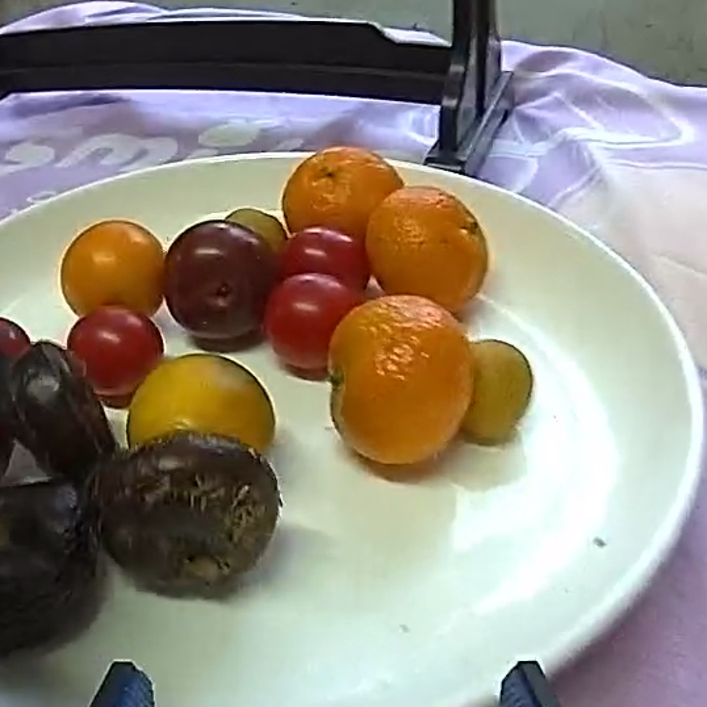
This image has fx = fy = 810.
For horizontal centring in the image, the dark fruit at 189,509 has to move to the right.
The dark fruit at 189,509 lies, in relation to the white plate at 387,615, on the left side of it in the image.
If the robot picked up the small orange at 401,372, it would carry it to the dark fruit at 189,509 by moving it to the left in the frame.
The dark fruit at 189,509 is the target; the vertical direction the small orange at 401,372 needs to travel in the image is down.
Considering only the image's vertical axis, the way the small orange at 401,372 lies from the white plate at 387,615 is up.
